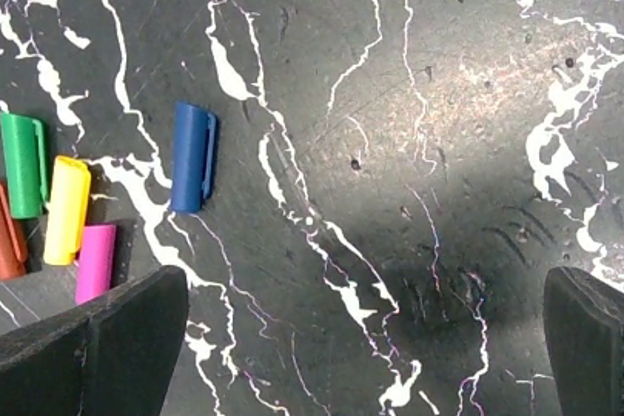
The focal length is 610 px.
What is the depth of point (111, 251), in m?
0.238
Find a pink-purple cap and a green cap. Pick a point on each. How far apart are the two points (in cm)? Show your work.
Pink-purple cap: pixel (99, 234), depth ~ 23.2 cm
Green cap: pixel (23, 142), depth ~ 23.4 cm
Difference across the image ~ 4.7 cm
Depth difference = 23.4 - 23.2 = 0.2 cm
Straight-line distance = sqrt(difference across the image**2 + depth difference**2) = sqrt(4.7**2 + 0.2**2) = 4.7 cm
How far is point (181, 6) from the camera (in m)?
0.232
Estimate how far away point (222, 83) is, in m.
0.233
